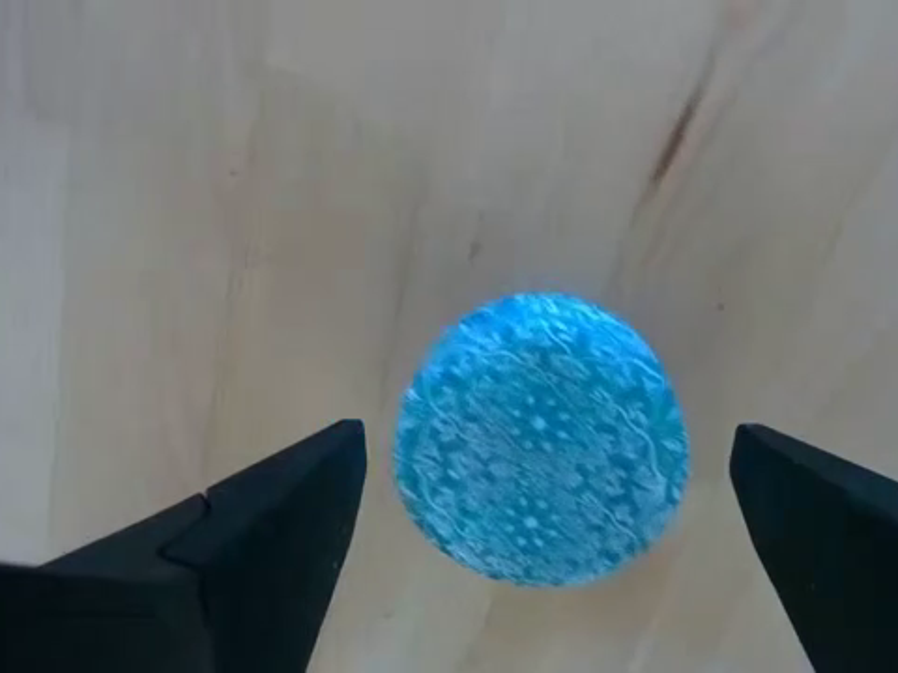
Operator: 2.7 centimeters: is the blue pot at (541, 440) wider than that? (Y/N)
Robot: Y.
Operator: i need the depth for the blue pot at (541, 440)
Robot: 0.113 meters.
